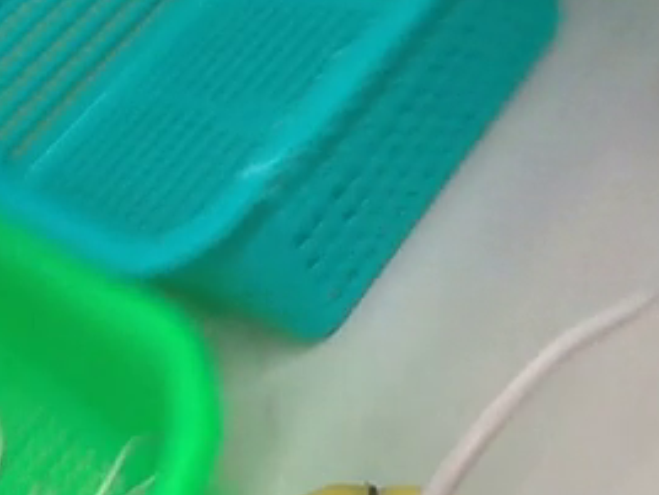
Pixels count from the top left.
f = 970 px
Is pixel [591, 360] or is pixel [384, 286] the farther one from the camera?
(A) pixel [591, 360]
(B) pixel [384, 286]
(B) pixel [384, 286]
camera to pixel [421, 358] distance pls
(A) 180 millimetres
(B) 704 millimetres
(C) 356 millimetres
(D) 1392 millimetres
(C) 356 millimetres
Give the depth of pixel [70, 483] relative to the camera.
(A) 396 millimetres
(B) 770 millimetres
(A) 396 millimetres
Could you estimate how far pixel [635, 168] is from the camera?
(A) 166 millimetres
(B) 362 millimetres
(B) 362 millimetres
